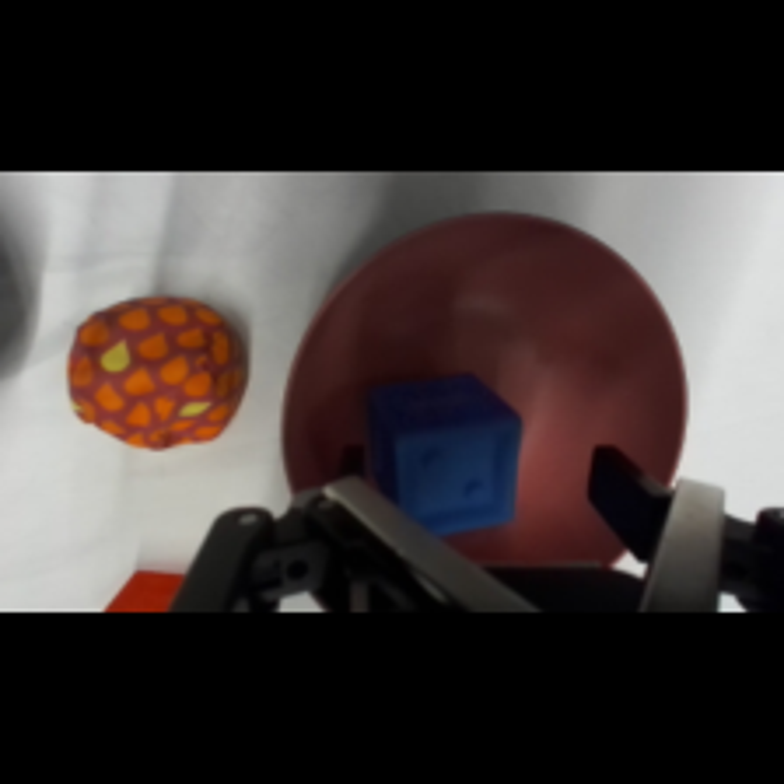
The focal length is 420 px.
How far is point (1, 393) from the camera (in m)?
0.203
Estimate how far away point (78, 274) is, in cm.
19.9
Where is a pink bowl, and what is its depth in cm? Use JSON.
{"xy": [544, 316], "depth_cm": 21.7}
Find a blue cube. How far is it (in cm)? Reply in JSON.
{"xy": [446, 453], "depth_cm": 17.0}
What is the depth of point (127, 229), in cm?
19.9
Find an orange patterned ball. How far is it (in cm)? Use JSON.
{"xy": [159, 372], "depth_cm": 16.1}
